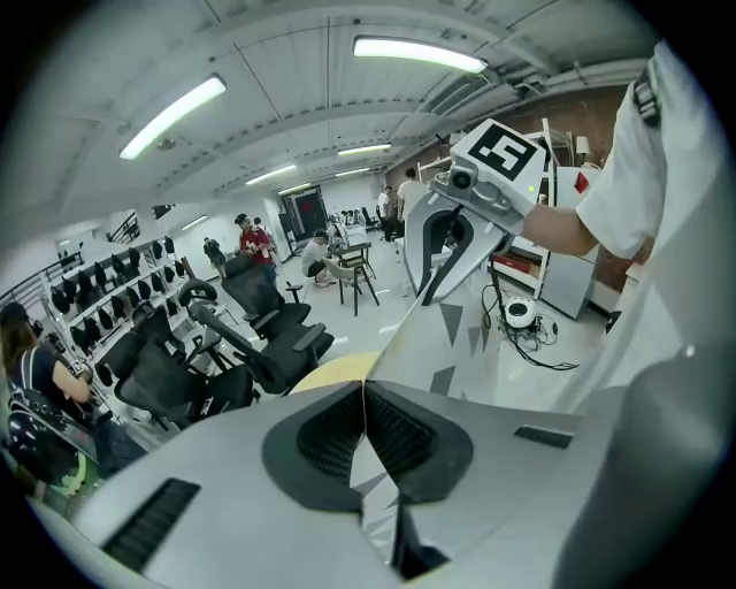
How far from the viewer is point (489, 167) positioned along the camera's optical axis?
0.379 feet

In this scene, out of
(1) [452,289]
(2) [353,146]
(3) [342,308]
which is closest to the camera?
(1) [452,289]

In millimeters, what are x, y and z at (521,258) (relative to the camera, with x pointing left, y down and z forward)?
(-2380, -570, 2117)

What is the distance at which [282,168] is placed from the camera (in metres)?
3.125

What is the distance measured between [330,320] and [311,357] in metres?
1.268

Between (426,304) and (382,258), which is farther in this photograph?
(382,258)

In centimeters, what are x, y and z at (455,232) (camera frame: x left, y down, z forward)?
(-9.7, -6.7, 17.0)

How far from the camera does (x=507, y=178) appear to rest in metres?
0.110

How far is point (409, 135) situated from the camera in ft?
11.974

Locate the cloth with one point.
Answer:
(460,335)

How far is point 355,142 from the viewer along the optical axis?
3.625 metres

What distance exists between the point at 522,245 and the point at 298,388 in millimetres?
2912

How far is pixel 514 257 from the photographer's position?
218.2 centimetres

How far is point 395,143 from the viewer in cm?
388.6

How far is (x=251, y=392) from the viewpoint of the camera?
0.950m

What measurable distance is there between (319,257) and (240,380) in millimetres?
2455

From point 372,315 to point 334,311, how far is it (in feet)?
1.971

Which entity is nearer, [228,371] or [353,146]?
[228,371]
